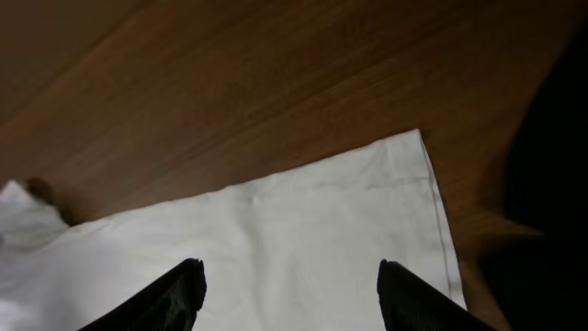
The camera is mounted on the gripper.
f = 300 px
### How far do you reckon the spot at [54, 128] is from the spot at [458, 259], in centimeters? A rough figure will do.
About 51 cm.

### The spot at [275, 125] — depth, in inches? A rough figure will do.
About 11 in.

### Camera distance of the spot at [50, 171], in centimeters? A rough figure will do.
About 41 cm.

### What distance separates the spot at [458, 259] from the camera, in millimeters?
About 214 mm.

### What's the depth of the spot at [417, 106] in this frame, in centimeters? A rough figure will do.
About 24 cm.

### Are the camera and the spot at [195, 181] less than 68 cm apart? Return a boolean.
True

